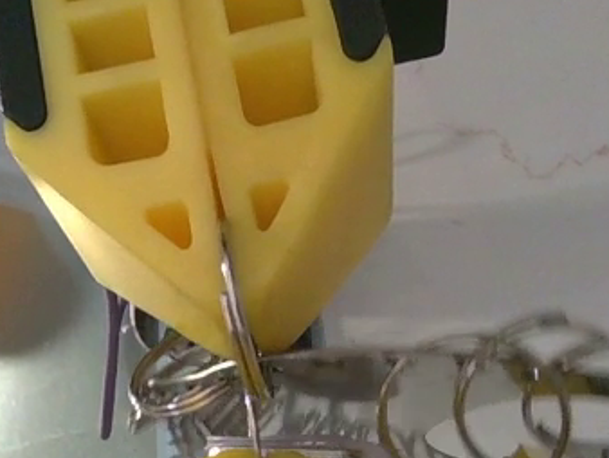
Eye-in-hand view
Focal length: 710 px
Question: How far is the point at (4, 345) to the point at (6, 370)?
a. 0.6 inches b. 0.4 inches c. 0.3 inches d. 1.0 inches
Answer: d

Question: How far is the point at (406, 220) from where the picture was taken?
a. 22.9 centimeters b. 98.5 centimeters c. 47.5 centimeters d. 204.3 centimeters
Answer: c

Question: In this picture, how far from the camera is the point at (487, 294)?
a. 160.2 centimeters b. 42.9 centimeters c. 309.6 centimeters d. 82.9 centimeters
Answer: b

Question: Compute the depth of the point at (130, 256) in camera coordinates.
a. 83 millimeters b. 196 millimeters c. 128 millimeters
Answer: a

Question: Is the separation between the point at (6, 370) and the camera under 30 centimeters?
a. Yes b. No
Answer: b

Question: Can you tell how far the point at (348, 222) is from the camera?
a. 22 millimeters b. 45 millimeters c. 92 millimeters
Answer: c

